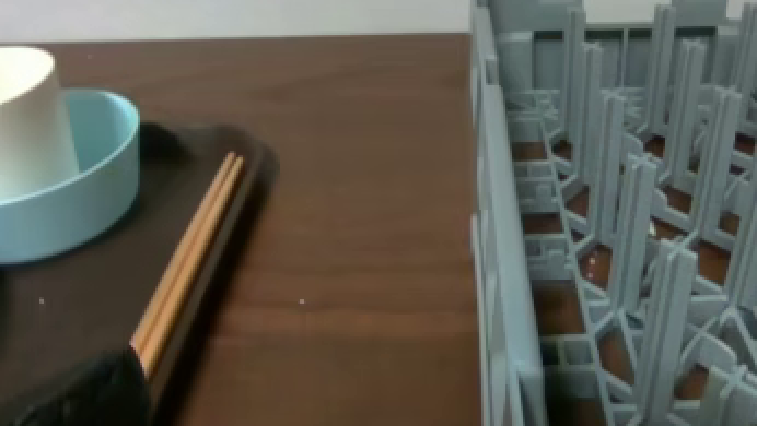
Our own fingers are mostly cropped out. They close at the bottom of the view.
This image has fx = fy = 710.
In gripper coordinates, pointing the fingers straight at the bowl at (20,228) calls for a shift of 22.7 cm to the left and 10.8 cm down.
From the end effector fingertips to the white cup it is 33.4 cm.
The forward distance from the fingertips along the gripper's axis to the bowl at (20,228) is 22.2 cm.
